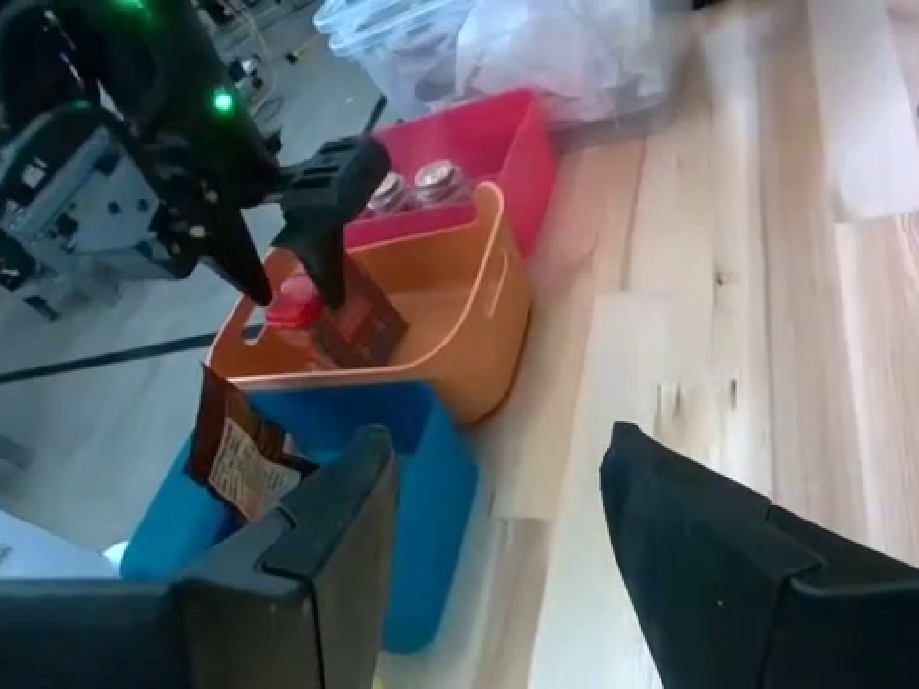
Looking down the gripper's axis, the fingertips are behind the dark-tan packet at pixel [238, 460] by 18.4 cm.
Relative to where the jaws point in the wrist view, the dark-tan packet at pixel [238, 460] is 10.7 cm down.
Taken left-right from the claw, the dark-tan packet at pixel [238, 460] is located 11.5 cm to the left.
